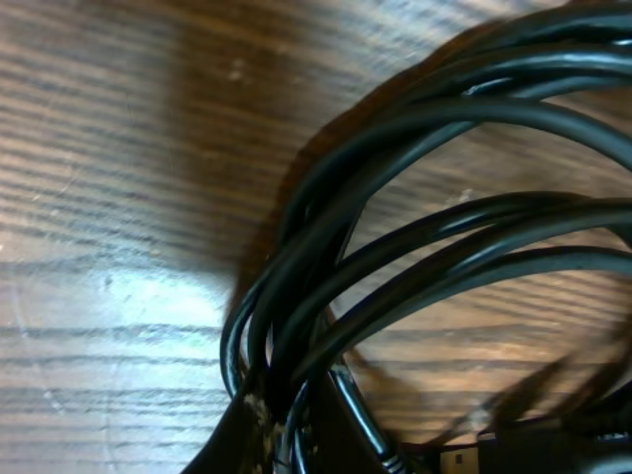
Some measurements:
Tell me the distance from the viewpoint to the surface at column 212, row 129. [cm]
Close to 8.3 centimeters.
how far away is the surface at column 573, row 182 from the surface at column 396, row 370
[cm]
About 6.4 centimeters.
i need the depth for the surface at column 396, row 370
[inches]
Roughly 4.6 inches from the viewpoint.
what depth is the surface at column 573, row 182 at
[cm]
That's 9.8 centimeters.
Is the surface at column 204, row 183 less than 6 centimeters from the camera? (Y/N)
N
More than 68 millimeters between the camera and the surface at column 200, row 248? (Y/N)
Y
